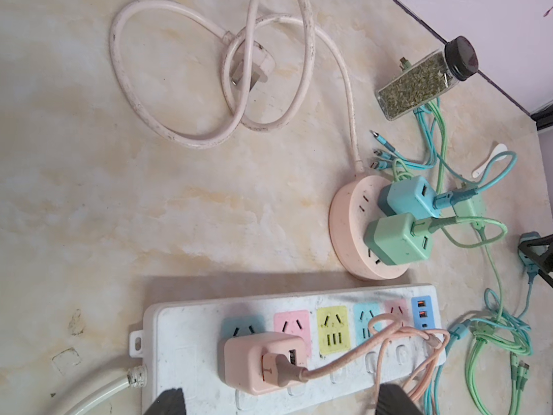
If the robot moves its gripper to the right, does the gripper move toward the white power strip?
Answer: no
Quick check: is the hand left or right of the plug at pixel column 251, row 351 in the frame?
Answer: right
